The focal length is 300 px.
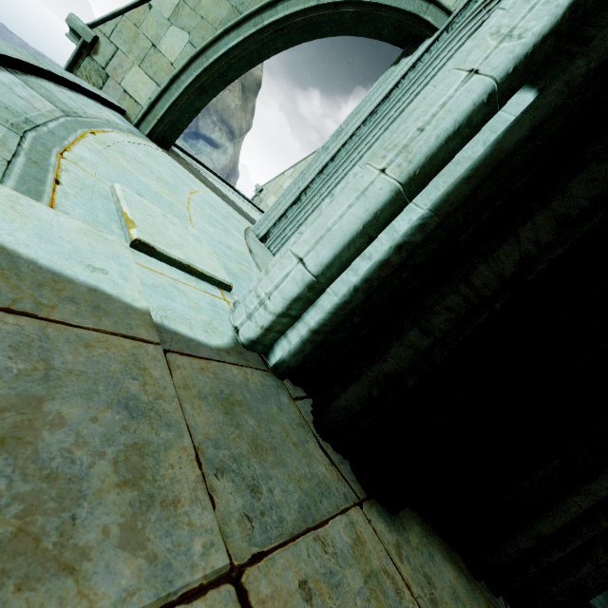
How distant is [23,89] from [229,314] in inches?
101

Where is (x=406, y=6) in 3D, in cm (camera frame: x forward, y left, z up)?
(461, -155, 452)

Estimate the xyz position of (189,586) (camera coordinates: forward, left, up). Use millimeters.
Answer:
(685, 258, -637)

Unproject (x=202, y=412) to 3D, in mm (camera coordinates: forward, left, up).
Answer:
(1149, 383, -411)

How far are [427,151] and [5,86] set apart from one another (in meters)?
3.01

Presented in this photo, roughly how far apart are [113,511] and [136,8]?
6851 millimetres

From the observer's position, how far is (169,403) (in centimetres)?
104

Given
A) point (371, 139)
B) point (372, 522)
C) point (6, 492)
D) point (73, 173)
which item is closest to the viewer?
point (6, 492)

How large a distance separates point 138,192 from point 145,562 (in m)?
2.69

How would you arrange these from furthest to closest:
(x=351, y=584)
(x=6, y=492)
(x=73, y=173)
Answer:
(x=73, y=173) → (x=351, y=584) → (x=6, y=492)

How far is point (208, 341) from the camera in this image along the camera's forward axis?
5.21 ft

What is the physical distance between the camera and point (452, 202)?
1.56 metres

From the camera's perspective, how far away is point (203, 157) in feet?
139

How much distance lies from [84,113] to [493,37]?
12.6 feet

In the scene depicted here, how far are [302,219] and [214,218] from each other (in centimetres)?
169

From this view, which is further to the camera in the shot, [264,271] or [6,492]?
[264,271]

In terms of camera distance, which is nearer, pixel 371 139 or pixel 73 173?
pixel 73 173

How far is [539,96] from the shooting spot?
4.84 ft

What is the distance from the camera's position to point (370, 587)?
3.48ft

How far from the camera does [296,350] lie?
5.86ft

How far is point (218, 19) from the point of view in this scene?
4746mm

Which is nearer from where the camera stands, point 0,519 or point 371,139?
point 0,519

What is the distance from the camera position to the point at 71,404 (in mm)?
795
